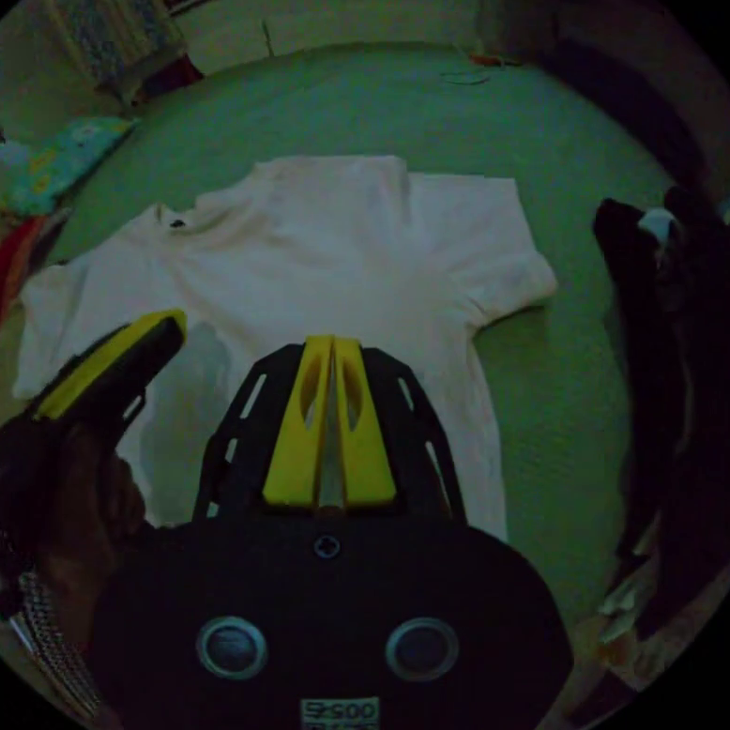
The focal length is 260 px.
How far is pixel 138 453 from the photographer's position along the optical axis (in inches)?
9.94

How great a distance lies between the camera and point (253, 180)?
13.18 inches

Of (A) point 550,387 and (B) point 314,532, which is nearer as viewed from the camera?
(B) point 314,532

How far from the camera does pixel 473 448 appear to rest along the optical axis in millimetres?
236

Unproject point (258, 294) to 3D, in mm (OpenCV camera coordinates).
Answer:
(-128, -86, 294)

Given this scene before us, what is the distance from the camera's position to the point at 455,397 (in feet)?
0.81

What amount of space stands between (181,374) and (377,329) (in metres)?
0.24

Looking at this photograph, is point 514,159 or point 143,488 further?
point 514,159

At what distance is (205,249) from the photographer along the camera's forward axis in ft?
1.03

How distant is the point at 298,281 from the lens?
0.29 m

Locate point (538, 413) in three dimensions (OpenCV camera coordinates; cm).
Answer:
(18.2, 5.1, 24.3)

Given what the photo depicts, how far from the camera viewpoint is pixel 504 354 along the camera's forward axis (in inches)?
10.23

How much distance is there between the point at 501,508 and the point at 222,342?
0.35m

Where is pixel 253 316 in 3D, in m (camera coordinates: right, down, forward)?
(-0.130, -0.057, 0.287)

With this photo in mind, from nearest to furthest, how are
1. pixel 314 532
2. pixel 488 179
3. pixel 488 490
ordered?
pixel 314 532
pixel 488 490
pixel 488 179

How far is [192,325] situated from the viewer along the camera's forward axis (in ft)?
0.95

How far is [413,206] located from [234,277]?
0.843ft

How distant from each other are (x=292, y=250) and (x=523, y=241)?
301mm

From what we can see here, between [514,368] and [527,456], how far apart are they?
0.09 meters

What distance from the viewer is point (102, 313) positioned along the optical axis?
12.14 inches

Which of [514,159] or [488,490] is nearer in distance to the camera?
[488,490]

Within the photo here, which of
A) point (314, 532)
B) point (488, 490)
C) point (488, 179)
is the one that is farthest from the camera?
point (488, 179)

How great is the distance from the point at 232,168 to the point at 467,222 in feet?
1.46
